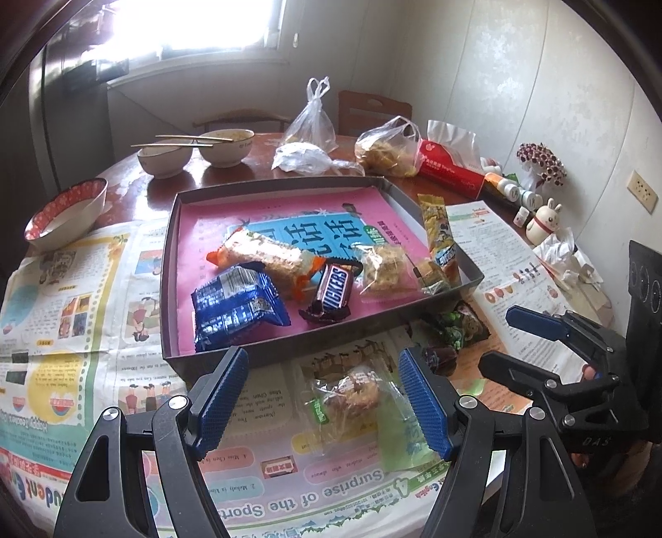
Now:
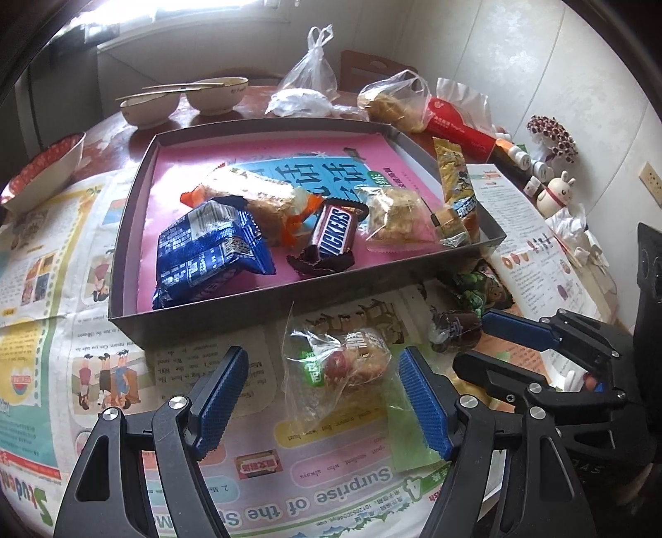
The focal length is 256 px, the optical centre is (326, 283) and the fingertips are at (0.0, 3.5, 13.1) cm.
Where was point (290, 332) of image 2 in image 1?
[302, 368]
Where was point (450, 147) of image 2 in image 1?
[433, 202]
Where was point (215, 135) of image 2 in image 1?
[230, 194]
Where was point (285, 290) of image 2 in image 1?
[298, 337]
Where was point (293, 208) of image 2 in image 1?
[301, 270]
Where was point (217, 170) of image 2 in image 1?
[236, 234]
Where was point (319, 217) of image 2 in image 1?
[322, 275]
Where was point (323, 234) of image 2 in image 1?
[326, 290]
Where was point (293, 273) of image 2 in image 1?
[303, 323]
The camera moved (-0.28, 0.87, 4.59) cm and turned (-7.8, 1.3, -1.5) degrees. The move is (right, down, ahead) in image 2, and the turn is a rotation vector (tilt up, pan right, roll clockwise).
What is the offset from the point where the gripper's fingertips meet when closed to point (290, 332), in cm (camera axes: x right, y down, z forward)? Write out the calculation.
In image 1: (302, 368)
Lens distortion: small
With the camera's turn undone = (302, 368) rotated by (7.8, -1.3, 1.5) degrees = (295, 330)
Disparity in x = 295 − 290 = 5 px, too small to triangulate
Depth by eye ≈ 14.6 cm
Right of the camera = (x − centre x) × depth / focal length = (290 − 326) × 14.6 / 256 = -2.1 cm
Down from the camera = (y − centre y) × depth / focal length = (332 − 283) × 14.6 / 256 = 2.8 cm
From the fingertips = (right, down, depth) − fingertips = (-2.1, 2.8, 14.6) − (0.0, 3.5, 13.1) = (-2.1, -0.7, 1.5) cm
Would the fingertips close on that exact spot? no
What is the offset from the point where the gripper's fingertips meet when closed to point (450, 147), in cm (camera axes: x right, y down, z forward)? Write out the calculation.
In image 1: (433, 202)
Lens distortion: too large to triangulate
Depth by eye ≈ 20.3 cm
Right of the camera ≈ 12.2 cm
Down from the camera ≈ -13.3 cm
From the fingertips = (right, down, depth) − fingertips = (12.2, -13.3, 20.3) − (0.0, 3.5, 13.1) = (12.2, -16.8, 7.2) cm
Would the fingertips close on that exact spot? no
